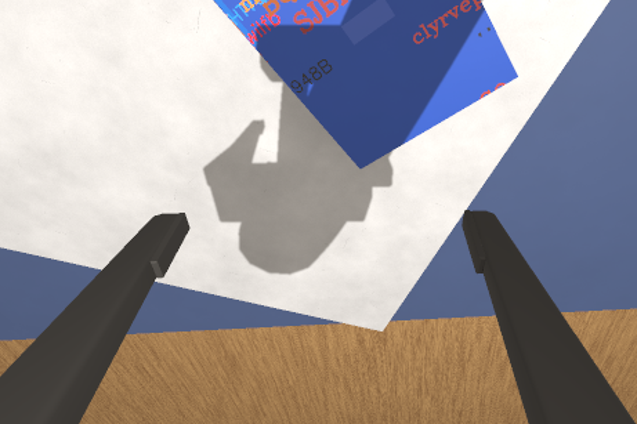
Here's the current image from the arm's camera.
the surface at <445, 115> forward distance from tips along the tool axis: 18.2 centimetres
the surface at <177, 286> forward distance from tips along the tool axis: 20.9 centimetres
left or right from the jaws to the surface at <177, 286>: left
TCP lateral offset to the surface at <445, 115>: right: 6.5 centimetres
